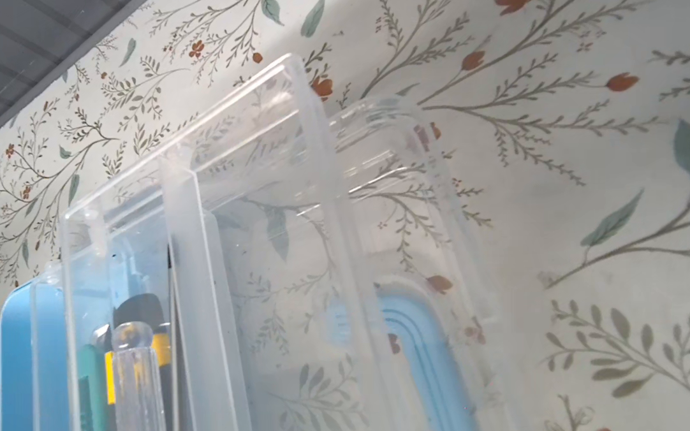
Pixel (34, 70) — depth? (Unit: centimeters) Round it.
It's roughly 46 cm from the lens.
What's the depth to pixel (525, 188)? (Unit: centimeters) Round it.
23 cm from the camera.
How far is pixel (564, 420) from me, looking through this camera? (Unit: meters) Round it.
I'd estimate 0.20 m.
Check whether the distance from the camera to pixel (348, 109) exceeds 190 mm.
Yep.
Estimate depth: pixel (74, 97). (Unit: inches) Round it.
Estimated at 16 in.
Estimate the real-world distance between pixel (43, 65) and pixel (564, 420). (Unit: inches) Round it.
Roughly 23 in in a straight line.
